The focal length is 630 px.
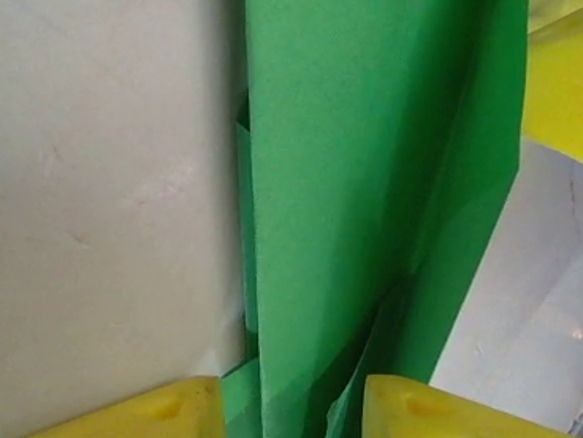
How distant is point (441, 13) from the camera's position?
0.358ft

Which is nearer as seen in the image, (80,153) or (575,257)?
(80,153)

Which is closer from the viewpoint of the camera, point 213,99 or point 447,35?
point 213,99

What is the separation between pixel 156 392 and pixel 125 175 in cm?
3.0

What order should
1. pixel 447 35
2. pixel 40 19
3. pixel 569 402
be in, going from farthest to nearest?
pixel 569 402 > pixel 447 35 > pixel 40 19

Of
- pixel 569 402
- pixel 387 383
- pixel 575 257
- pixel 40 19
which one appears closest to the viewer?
pixel 40 19

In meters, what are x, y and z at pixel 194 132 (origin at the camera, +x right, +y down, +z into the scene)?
(-0.013, -0.012, 0.083)

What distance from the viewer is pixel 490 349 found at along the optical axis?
0.583 ft

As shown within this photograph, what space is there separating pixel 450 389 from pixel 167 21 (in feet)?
0.41

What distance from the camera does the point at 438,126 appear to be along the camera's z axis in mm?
117

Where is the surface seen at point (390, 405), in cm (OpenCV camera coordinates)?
(1.3, 2.4, 8.2)

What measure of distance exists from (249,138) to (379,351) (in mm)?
54

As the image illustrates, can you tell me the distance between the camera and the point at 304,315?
105 mm

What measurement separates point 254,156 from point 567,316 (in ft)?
0.56

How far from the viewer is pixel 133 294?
3.31 inches

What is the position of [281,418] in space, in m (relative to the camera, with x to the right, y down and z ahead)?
(-0.002, 0.033, 0.108)

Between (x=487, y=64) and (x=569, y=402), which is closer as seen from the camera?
(x=487, y=64)

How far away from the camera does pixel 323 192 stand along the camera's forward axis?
10.0 centimetres

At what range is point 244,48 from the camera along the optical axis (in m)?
0.09

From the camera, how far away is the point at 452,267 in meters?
0.12

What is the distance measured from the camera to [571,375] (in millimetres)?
242
